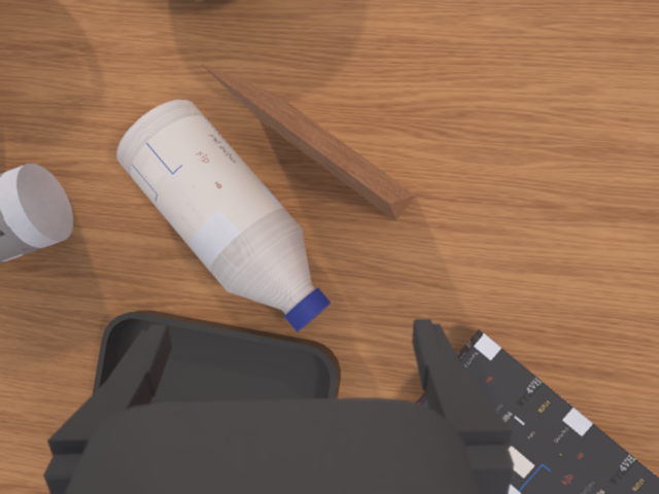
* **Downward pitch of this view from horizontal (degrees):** 81
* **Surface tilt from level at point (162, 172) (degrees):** 14
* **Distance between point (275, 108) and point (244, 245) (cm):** 8.5
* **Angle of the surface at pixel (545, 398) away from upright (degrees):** 90
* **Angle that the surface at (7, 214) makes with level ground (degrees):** 16
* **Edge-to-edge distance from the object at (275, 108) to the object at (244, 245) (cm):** 2.6
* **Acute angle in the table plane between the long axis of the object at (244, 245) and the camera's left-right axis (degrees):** 49
